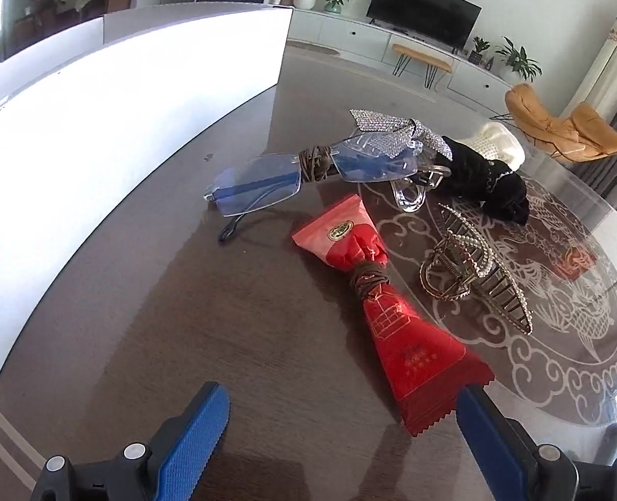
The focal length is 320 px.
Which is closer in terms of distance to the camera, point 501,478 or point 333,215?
point 501,478

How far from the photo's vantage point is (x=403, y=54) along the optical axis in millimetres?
2242

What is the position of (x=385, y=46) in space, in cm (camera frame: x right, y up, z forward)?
(60.2, 181.1, 227.9)

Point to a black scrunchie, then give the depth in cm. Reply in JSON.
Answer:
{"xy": [488, 180], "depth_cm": 22.6}

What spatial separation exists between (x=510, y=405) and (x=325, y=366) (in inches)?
4.46

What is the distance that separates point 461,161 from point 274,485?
9.98 inches

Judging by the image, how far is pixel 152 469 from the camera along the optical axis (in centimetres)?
5.9

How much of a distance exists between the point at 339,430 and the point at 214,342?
2.85 inches

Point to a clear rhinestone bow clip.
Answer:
[398,139]

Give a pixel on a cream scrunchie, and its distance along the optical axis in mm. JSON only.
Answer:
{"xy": [498, 144], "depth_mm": 279}

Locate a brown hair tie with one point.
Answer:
[366, 277]

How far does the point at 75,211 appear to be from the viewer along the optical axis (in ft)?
0.499

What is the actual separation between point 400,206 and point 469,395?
15.8 cm

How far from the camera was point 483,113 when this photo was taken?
2.341 meters

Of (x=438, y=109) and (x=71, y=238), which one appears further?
(x=438, y=109)

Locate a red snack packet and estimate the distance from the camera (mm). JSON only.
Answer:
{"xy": [383, 315], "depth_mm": 140}

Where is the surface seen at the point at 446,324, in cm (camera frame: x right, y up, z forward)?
(8.1, -4.2, 17.0)

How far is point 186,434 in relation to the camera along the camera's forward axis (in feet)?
0.246

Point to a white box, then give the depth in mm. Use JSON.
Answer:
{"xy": [107, 116], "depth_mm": 145}

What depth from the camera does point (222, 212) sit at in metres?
0.191

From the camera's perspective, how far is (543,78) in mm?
1982

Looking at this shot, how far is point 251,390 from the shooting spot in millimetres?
131

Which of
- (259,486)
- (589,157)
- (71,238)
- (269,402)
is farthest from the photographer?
(589,157)
